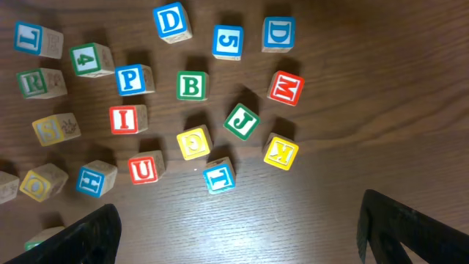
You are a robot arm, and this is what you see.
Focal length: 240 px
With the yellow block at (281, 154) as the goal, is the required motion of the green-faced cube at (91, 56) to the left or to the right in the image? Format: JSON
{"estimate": "right"}

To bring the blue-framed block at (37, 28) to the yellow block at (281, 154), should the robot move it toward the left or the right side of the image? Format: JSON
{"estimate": "right"}

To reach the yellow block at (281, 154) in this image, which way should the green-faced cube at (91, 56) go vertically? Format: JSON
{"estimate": "down"}

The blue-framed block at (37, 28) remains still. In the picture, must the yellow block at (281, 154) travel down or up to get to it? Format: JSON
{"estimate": "up"}

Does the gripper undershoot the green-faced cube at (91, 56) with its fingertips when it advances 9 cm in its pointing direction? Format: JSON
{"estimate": true}

